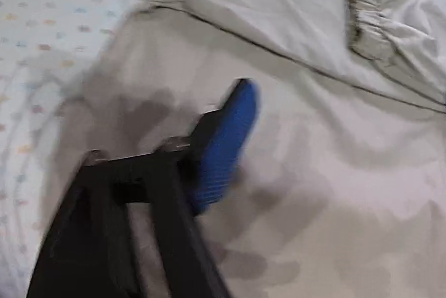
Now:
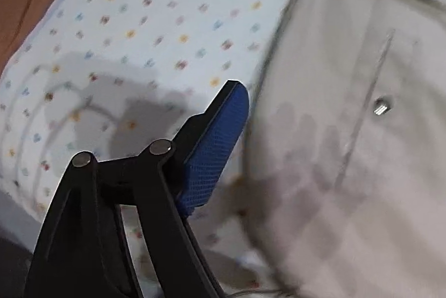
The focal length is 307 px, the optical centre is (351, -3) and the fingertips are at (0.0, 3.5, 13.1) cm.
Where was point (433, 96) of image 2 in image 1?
[258, 191]
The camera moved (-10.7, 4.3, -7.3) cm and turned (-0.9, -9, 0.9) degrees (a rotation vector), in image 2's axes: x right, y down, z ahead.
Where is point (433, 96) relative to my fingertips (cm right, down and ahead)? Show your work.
Match in image 1: (258, 191)
Lens distortion: too large to triangulate
Depth ≈ 24.8 cm
Right of the camera ≈ 7.1 cm
Down from the camera ≈ 8.5 cm
Offset = (right, down, depth) - fingertips = (7.1, 8.5, 24.8) - (0.0, 3.5, 13.1) = (7.1, 5.0, 11.7) cm
Is that point where the fingertips would close? no
